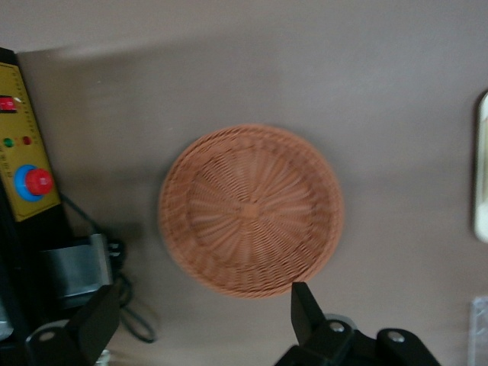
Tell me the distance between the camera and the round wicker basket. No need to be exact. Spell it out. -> Fifty-one centimetres
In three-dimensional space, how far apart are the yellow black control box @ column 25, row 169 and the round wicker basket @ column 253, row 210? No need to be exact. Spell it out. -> Thirty-six centimetres
